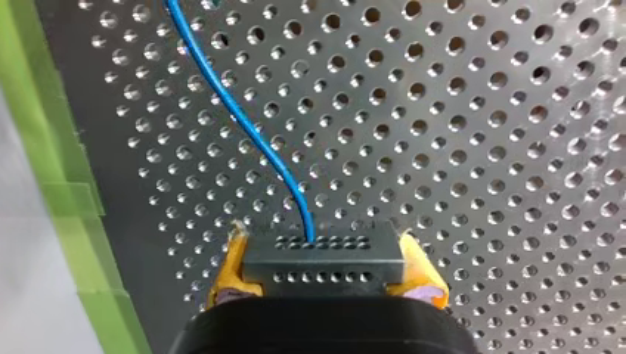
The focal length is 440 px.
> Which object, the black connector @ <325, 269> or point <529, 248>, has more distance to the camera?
point <529, 248>
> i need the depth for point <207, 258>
12.1 inches
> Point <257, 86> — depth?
9.7 inches
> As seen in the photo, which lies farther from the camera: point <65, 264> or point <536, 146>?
point <65, 264>
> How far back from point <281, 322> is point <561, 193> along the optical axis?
6.7 inches
